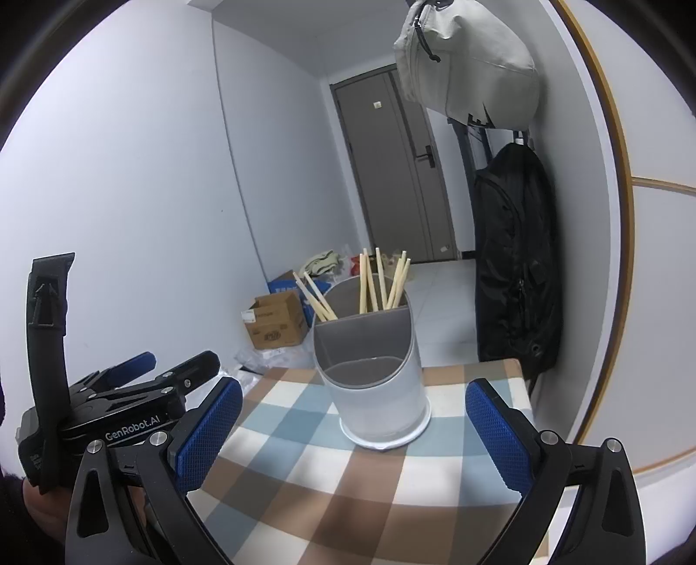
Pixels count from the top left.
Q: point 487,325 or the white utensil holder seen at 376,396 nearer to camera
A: the white utensil holder seen at 376,396
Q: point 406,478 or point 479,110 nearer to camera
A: point 406,478
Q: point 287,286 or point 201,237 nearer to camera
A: point 201,237
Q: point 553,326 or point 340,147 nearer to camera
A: point 553,326
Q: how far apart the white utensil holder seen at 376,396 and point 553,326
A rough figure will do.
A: 345 mm
